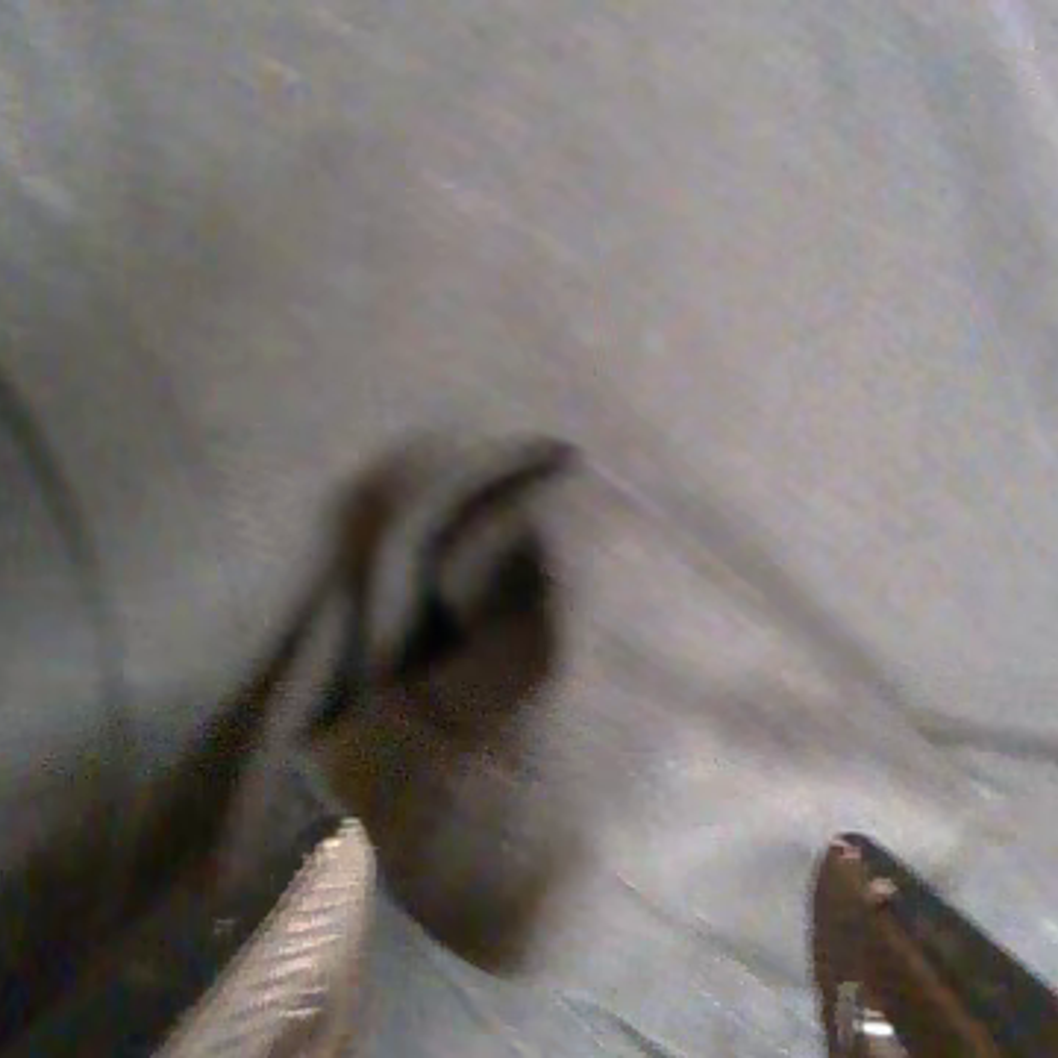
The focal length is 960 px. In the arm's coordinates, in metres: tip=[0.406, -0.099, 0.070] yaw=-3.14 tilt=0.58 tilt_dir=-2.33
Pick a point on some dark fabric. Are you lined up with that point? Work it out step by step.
Dark fabric: pixel (977, 386)
Where the gripper would land: (415, 709)
Offset right in the picture ~ 0.130 m
Offset up in the picture ~ 0.062 m
Picture right, in the arm's axes = (cos(yaw), sin(yaw)) = (cos(-3.14), sin(-3.14)) = (-1.000, -0.002)
Picture up, in the arm's axes = (-sin(yaw), cos(yaw)) = (0.002, -1.000)
Move = offset right * picture right + offset up * picture up = 0.130 * (-1.000, -0.002) + 0.062 * (0.002, -1.000) = (-0.130, -0.062) m
Target = tip + move = (0.406, -0.099) + (-0.130, -0.062) = (0.276, -0.161) m
Distance to move = sqrt((-0.130)**2 + (-0.062)**2) = 0.144 m
Lined up (within 0.02 m)? 0.144 >= 0.02, so no
